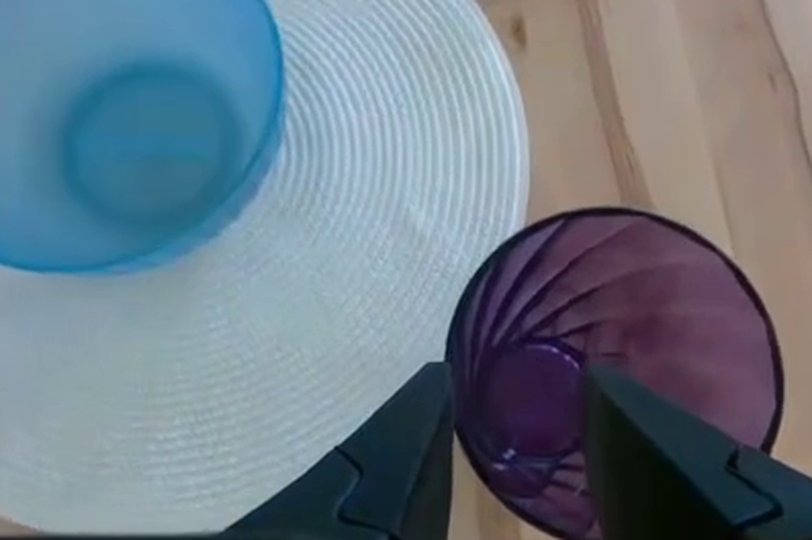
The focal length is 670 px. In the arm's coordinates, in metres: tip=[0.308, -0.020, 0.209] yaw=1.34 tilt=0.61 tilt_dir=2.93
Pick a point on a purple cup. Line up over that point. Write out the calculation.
Purple cup: pixel (608, 289)
Going straight down, the gripper lands at: (494, 437)
Error right in the picture ≈ 0.030 m
Error up in the picture ≈ 0.039 m
Picture right, in the arm's axes = (cos(yaw), sin(yaw)) = (cos(1.34), sin(1.34)) = (0.229, 0.973)
Picture up, in the arm's axes = (-sin(yaw), cos(yaw)) = (-0.973, 0.229)
Move = error right × picture right + error up × picture up = 0.030 × (0.229, 0.973) + 0.039 × (-0.973, 0.229) = (-0.031, 0.038) m
Goal = tip + move = (0.308, -0.020) + (-0.031, 0.038) = (0.277, 0.018) m
Distance to move = √((-0.031)² + 0.038²) = 0.049 m
Lined up before the move (within 0.02 m)? 0.049 ≥ 0.02, so no
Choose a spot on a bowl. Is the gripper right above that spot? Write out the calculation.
Bowl: pixel (76, 105)
Going straight down, the gripper lands at: (494, 437)
Error right in the picture ≈ -0.217 m
Error up in the picture ≈ 0.167 m
Picture right, in the arm's axes = (cos(yaw), sin(yaw)) = (cos(1.34), sin(1.34)) = (0.229, 0.973)
Picture up, in the arm's axes = (-sin(yaw), cos(yaw)) = (-0.973, 0.229)
Move = error right × picture right + error up × picture up = -0.217 × (0.229, 0.973) + 0.167 × (-0.973, 0.229) = (-0.212, -0.173) m
Goal = tip + move = (0.308, -0.020) + (-0.212, -0.173) = (0.096, -0.193) m
Distance to move = √((-0.212)² + (-0.173)²) = 0.274 m
Lined up (within 0.02 m)? 0.274 ≥ 0.02, so no
